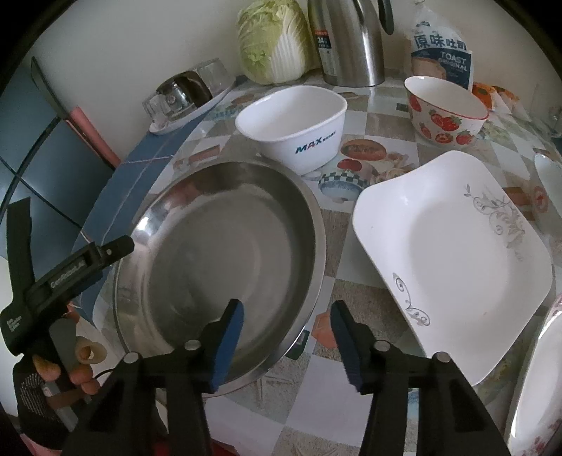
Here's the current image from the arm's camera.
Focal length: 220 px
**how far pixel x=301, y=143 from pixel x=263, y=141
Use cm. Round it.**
3 centimeters.

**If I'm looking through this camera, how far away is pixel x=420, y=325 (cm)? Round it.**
11 centimeters.

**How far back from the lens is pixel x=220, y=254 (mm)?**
204 millimeters.

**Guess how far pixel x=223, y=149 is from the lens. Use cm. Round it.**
29 centimeters.

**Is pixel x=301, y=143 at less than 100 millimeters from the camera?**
No.

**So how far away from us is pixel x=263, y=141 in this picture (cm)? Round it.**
17 centimeters.

